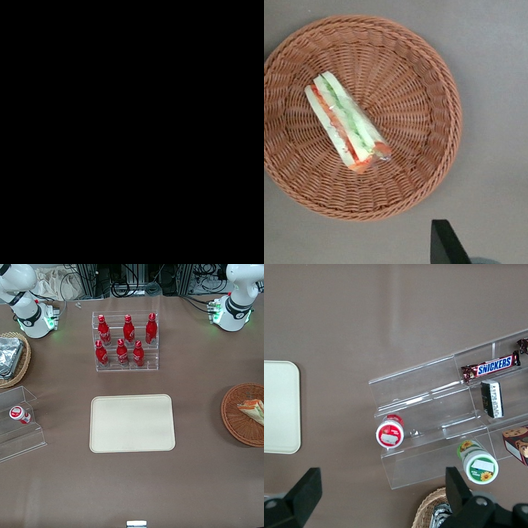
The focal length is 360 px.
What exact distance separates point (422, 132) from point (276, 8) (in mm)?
282

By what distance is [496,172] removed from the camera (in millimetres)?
569

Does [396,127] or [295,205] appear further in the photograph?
[295,205]

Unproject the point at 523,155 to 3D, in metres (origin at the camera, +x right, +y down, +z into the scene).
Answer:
(0.196, 0.036, 0.562)

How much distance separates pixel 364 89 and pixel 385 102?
1.45 inches

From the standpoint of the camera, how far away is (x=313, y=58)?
1.641ft

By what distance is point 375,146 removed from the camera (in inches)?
16.71

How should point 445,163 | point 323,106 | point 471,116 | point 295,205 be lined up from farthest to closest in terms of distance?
point 295,205, point 471,116, point 445,163, point 323,106

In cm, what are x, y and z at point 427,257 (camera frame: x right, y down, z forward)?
(5.1, 20.7, 61.0)

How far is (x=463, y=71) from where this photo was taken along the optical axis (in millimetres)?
524

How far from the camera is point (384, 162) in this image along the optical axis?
21.66 inches

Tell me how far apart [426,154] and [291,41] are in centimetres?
25.0

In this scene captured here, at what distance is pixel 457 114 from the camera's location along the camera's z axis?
48.2 cm

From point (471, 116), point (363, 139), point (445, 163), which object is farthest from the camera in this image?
point (471, 116)

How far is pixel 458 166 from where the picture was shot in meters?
0.57

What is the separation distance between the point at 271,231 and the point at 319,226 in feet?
0.27

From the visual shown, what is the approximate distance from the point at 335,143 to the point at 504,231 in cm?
33.2

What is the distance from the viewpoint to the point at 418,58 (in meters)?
0.48

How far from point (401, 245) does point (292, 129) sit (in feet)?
0.86

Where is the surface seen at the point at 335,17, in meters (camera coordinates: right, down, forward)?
(-0.078, -0.148, 0.447)

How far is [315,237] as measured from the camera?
0.60 m

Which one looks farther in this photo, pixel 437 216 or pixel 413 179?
pixel 437 216

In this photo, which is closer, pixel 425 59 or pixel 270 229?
pixel 425 59
